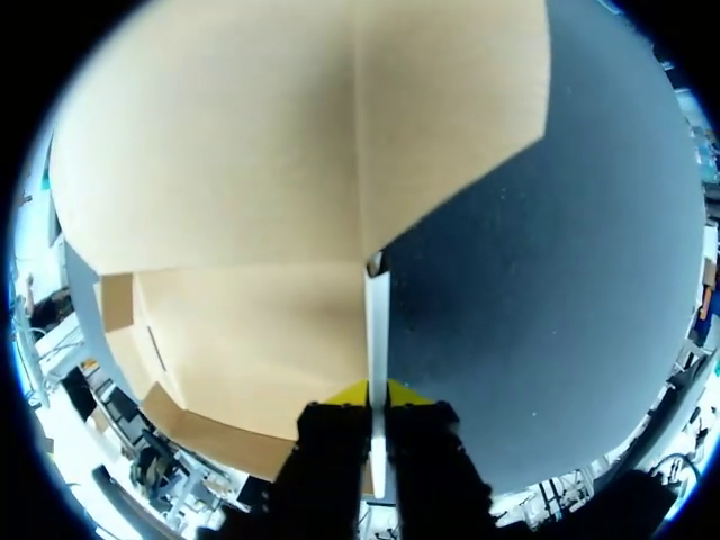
what depth is point 563,212 at
[metres] Number only.
=> 0.086
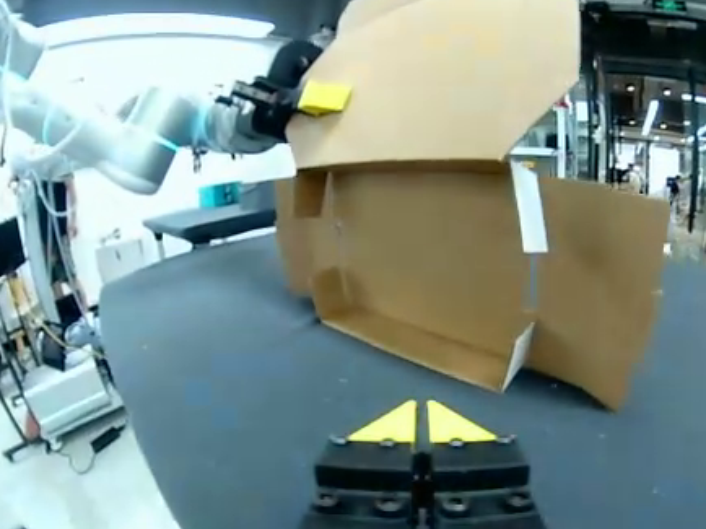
what depth is point 425,144 at
[metres] Number only.
=> 0.185
